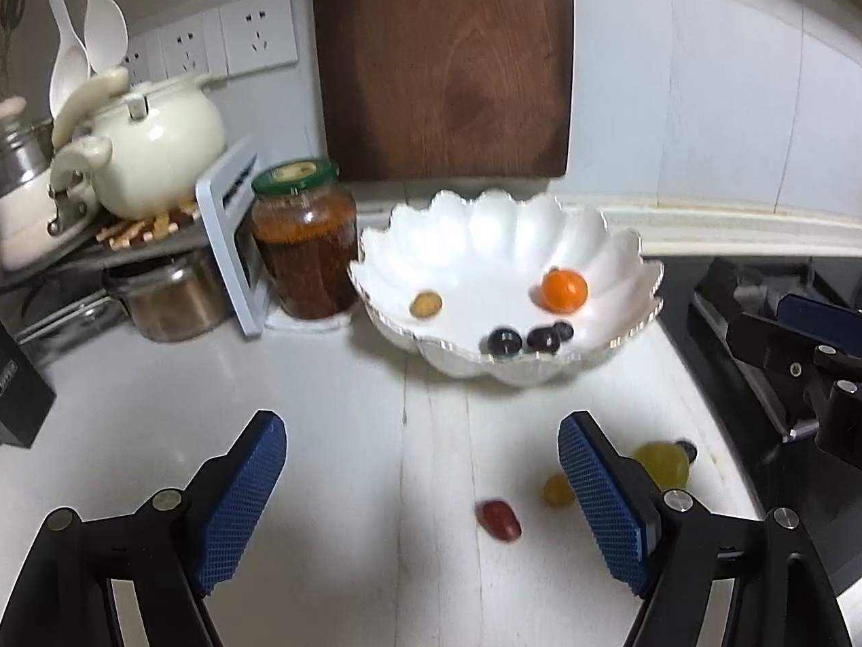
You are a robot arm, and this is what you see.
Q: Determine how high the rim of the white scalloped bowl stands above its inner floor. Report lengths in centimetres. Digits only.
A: 6.1
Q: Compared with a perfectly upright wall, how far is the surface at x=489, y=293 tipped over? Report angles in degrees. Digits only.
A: 88
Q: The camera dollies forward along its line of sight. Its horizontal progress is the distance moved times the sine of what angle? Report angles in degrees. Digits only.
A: 50
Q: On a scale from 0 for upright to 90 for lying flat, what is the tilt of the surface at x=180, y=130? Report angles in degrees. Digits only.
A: 10
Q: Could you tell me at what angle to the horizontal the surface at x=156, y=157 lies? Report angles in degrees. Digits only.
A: 86
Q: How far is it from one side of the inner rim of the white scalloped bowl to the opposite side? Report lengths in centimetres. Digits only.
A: 27.0
